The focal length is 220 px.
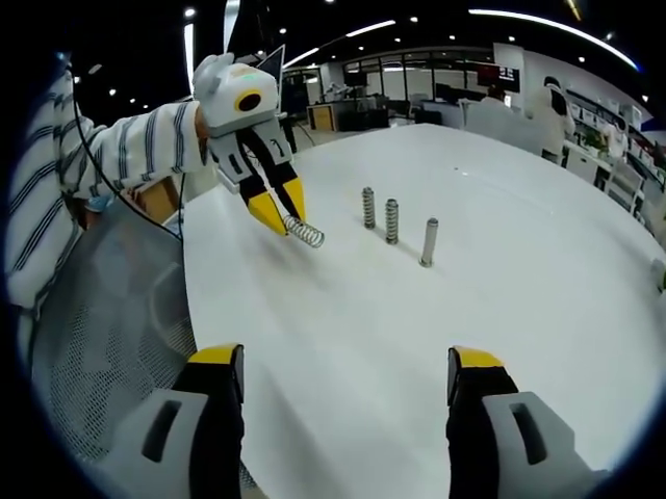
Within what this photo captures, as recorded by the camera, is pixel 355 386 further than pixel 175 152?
No

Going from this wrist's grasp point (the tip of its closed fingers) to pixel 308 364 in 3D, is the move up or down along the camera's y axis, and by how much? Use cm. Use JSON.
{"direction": "down", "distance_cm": 3.4}

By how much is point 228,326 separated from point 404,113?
5446mm

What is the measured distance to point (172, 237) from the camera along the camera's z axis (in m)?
0.34

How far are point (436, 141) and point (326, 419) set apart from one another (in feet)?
2.70

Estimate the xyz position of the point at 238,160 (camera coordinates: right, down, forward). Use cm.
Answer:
(-10.3, -9.3, 18.9)

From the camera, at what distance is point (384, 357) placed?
0.17 metres

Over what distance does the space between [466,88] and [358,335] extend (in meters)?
5.72

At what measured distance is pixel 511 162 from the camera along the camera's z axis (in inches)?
19.67

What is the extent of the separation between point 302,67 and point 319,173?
6123mm

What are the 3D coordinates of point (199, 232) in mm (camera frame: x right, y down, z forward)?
(-288, -44, 378)

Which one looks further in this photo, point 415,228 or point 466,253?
point 415,228

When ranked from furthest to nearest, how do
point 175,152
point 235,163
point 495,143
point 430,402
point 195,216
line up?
point 495,143
point 195,216
point 175,152
point 235,163
point 430,402

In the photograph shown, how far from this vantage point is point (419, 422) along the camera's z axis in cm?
12.1

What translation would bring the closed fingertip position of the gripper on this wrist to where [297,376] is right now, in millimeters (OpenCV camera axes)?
(-42, 43, 38)

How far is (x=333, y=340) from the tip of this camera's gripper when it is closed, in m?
0.07

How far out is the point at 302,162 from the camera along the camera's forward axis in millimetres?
594

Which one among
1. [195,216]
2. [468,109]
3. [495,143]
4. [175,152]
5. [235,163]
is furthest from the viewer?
[468,109]

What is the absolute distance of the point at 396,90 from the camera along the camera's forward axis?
414.0cm

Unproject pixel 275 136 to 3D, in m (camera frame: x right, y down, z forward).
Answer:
(-0.073, -0.128, 0.209)

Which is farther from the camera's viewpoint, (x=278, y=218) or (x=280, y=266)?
(x=280, y=266)

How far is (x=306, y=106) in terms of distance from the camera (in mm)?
4594

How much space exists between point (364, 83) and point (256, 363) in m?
5.48

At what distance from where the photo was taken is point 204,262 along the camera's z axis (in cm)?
29.9

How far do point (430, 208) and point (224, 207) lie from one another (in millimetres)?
428

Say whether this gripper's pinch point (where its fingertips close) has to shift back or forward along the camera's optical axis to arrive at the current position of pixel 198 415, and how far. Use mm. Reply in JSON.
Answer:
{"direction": "back", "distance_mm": 78}

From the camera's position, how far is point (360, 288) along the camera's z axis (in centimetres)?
22.9
